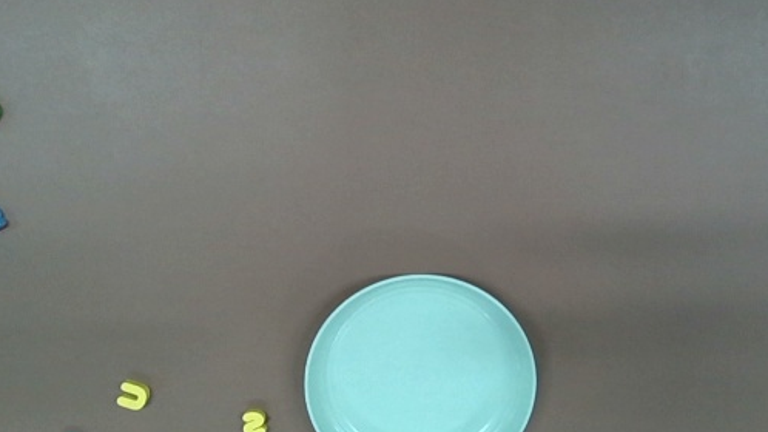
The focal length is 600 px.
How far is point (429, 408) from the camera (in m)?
0.534
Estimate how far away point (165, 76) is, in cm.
48.2
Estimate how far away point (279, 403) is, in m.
0.538
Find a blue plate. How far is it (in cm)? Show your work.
Position in the image: (420, 372)
Endpoints: (306, 382), (535, 382)
Size in the image = 535 − 306 = 229 px
Actual size ≈ 19.7 cm
Depth = focal length × actual size ÷ size in the image = 600 × 19.7 ÷ 229 = 51.6 cm
